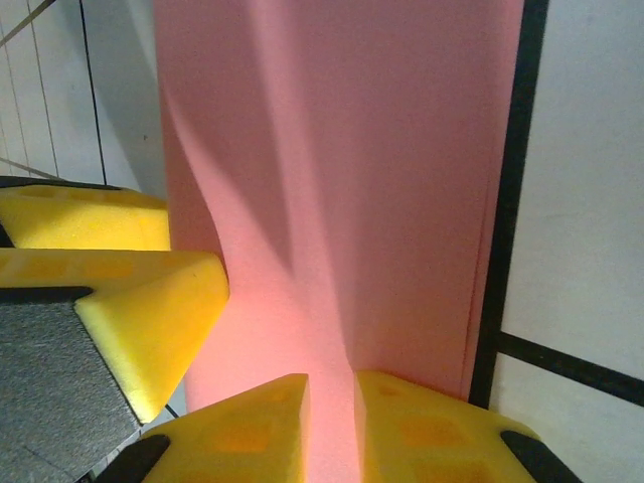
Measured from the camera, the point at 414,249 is 7.7 centimeters away.
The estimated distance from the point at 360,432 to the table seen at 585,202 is 6.0 centimeters.
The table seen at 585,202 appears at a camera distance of 5.6 centimeters.
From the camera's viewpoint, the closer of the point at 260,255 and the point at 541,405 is the point at 541,405.
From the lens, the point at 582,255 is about 5.7 centimeters away.
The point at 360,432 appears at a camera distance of 8.2 centimeters.
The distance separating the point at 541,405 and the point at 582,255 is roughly 2.7 centimeters.
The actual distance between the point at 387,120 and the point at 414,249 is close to 2.5 centimeters.
